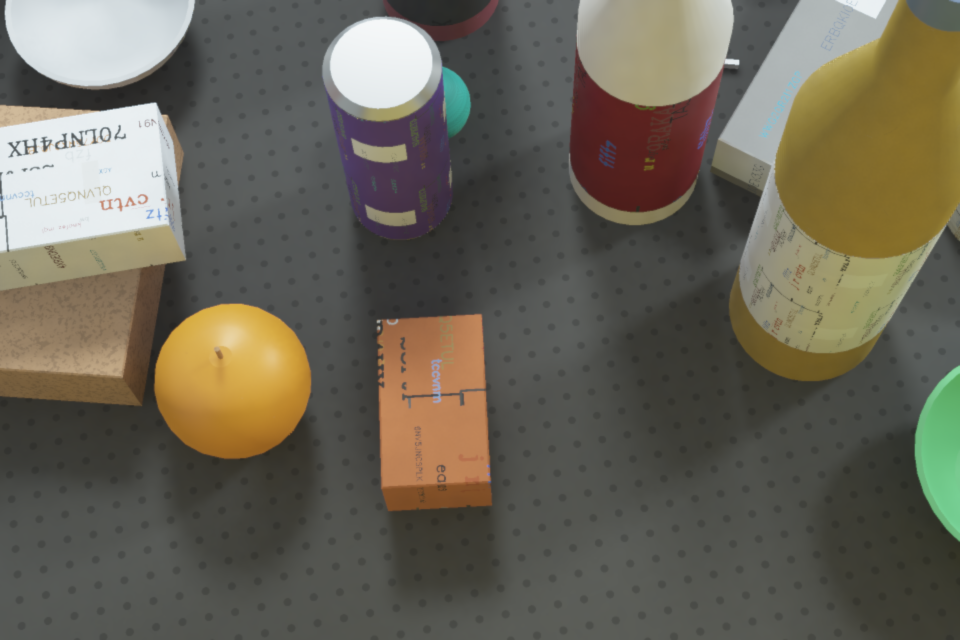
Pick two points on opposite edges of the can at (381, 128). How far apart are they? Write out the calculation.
True size ≈ 5.1 cm
Edges: (335, 133), (446, 123)
Size in the image = √((446 - 335)² + (133 - 123)²) = 111 px
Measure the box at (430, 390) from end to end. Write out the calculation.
True size ≈ 9.0 cm
Edges: (427, 317), (437, 507)
Size in the image = √((437 - 427)² + (507 - 317)²) = 190 px
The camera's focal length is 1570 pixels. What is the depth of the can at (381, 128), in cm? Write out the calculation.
Depth = focal length · true size / size in the image = 1570 · 5.1 / 111 = 72.1 cm
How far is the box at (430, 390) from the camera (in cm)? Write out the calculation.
Depth = focal length · true size / size in the image = 1570 · 9.0 / 190 = 74.4 cm
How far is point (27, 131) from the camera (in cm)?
74.1
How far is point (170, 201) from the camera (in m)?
0.74
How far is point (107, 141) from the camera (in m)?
0.74
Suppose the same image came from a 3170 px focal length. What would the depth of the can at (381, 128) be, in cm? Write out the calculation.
Depth = focal length · true size / size in the image = 3170 · 5.1 / 111 = 145.6 cm
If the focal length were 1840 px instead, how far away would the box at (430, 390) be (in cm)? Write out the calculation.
Depth = focal length · true size / size in the image = 1840 · 9.0 / 190 = 87.2 cm
